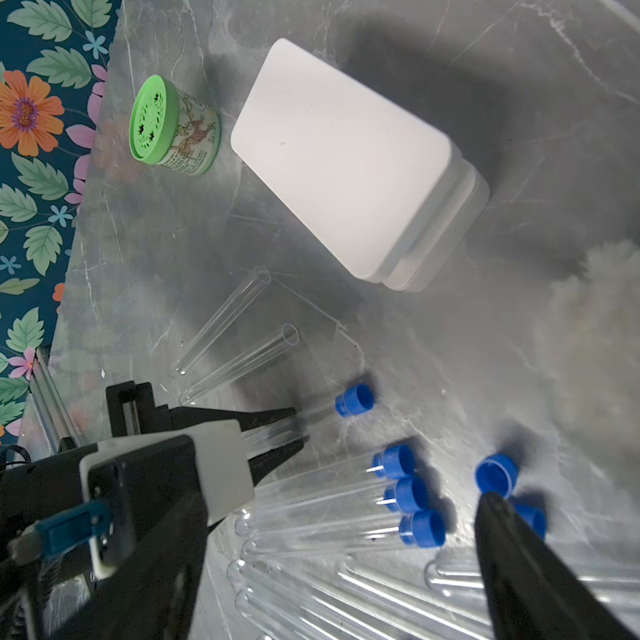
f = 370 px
> is the bare open-mouthed tube at column 258, row 278 on the gripper's right side
Nope
> is the white rounded-corner plastic box at column 373, row 177 on the gripper's right side
Yep
> is the green-lidded jar at column 174, row 135 on the gripper's right side
Nope
> is the blue stopper at column 354, row 401 on the gripper's right side
Yep
